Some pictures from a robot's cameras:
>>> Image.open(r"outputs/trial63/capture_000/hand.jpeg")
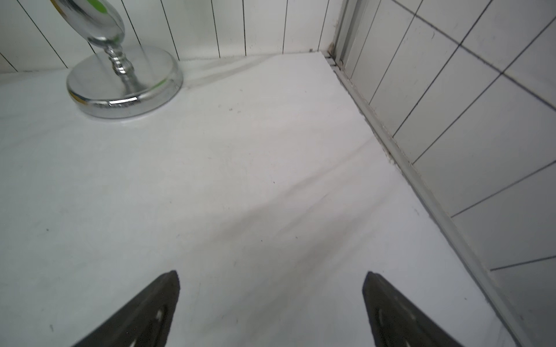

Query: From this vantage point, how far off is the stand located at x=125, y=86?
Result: 10.4 inches
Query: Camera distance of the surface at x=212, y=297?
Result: 6.0 inches
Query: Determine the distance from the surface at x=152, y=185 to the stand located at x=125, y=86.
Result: 6.0 inches
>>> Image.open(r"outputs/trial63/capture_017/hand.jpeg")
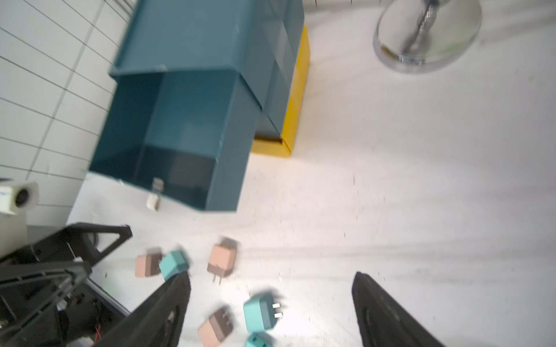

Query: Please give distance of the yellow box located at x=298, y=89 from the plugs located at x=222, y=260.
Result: 12.5 inches
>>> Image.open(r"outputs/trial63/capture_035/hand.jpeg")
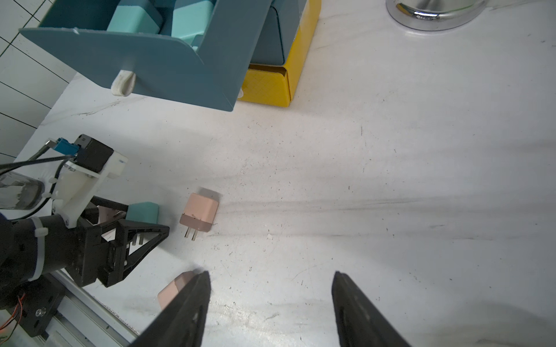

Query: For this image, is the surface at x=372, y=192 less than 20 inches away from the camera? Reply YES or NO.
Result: YES
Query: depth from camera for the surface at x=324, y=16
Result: 15.2 inches
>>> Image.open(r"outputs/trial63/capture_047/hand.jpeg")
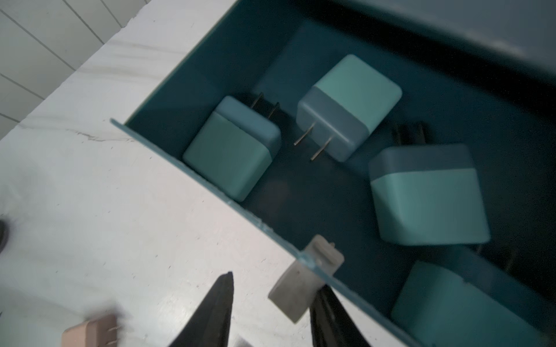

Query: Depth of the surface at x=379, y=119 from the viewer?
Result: 5.1 inches
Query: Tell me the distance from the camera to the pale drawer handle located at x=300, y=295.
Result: 3.1 inches
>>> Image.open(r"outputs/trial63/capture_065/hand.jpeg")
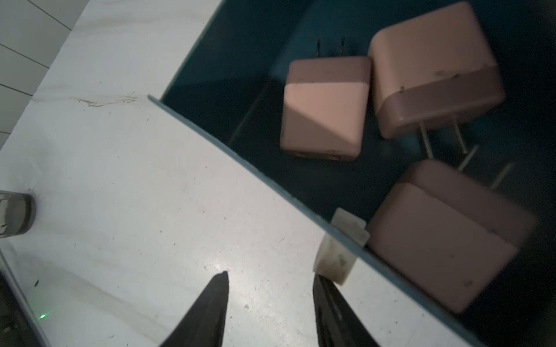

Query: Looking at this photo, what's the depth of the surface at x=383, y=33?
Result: 5.0 inches
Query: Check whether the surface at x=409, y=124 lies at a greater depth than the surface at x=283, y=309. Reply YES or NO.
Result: NO
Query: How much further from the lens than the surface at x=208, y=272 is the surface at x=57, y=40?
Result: 5.2 inches
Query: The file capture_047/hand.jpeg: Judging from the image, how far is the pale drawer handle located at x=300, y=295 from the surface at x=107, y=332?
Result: 11.4 inches
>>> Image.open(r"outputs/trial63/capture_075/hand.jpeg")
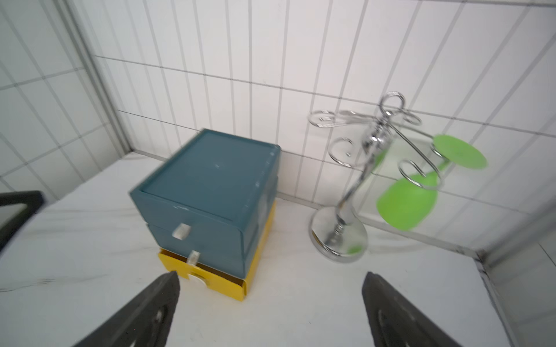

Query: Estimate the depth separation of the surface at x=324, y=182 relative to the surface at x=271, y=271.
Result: 4.8 inches
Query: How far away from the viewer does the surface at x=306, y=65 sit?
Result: 16.6 inches
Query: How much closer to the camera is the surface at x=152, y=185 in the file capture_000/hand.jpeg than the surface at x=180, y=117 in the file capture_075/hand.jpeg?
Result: 16.3 inches
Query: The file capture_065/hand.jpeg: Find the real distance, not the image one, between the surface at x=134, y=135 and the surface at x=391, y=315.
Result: 13.3 inches
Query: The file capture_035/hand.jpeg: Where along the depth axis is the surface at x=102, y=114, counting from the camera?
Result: 17.3 inches
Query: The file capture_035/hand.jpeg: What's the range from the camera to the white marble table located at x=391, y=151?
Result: 10.9 inches
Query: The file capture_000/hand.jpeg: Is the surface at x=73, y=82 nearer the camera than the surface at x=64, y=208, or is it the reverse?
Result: the surface at x=64, y=208
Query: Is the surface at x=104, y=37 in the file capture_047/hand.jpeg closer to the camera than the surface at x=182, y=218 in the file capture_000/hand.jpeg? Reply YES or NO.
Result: NO
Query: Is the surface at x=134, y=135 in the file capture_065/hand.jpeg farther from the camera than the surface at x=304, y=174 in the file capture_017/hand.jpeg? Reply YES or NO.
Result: NO
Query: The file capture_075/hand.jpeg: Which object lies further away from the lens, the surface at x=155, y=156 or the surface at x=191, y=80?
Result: the surface at x=155, y=156
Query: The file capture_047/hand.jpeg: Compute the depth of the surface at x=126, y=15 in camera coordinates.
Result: 16.8 inches
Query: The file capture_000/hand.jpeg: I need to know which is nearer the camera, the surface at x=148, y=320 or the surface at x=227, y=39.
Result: the surface at x=148, y=320
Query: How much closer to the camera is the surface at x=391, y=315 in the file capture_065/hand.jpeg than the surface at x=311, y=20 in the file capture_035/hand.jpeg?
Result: 6.9 inches
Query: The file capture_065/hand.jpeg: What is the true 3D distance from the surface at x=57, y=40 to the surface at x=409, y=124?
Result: 21.2 inches
